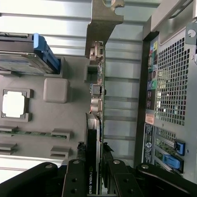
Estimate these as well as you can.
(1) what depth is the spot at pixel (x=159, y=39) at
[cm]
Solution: 28.6 cm.
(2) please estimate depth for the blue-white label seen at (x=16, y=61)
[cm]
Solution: 21.0 cm.
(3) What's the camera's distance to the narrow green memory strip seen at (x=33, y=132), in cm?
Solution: 31.0 cm.
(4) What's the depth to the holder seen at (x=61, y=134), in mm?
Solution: 299 mm.
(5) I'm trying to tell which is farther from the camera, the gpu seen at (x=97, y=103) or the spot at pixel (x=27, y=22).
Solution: The spot at pixel (x=27, y=22).
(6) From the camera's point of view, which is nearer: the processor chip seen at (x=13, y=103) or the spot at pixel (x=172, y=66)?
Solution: The spot at pixel (x=172, y=66).
